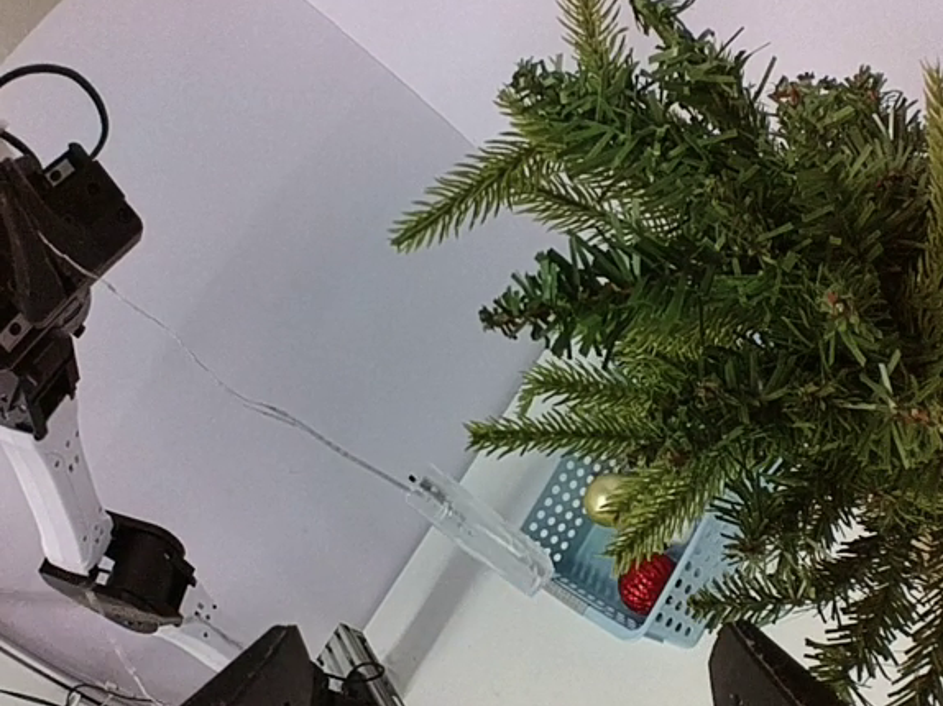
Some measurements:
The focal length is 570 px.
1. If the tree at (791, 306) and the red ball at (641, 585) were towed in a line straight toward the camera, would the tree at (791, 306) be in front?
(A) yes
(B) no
(A)
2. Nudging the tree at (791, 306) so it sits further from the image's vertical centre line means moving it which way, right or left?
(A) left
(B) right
(B)
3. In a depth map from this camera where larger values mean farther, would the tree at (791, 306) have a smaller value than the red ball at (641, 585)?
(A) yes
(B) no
(A)
